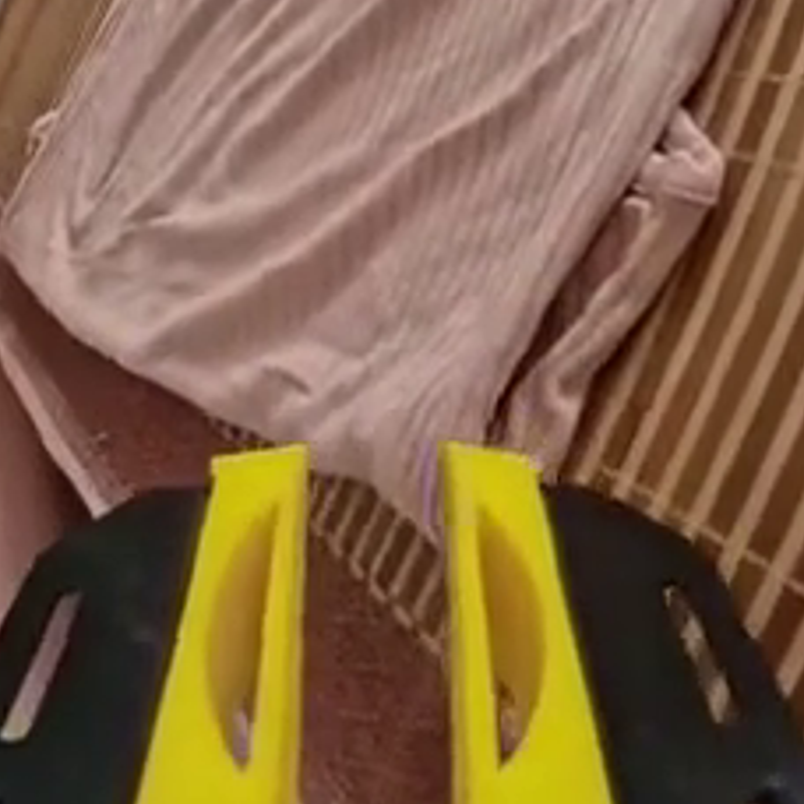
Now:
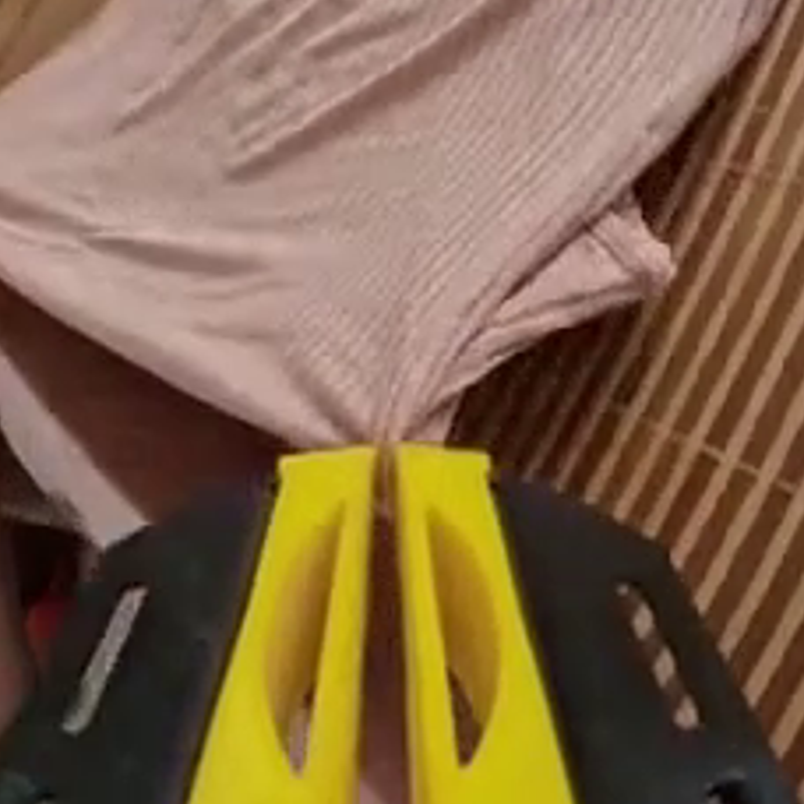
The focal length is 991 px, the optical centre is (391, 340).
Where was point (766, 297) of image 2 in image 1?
[784, 329]
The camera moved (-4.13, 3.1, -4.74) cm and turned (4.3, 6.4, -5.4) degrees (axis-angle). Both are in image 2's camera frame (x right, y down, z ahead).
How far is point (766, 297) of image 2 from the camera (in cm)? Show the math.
Same point in image 1: (784, 329)
Lens distortion: too large to triangulate
Depth: about 25.4 cm
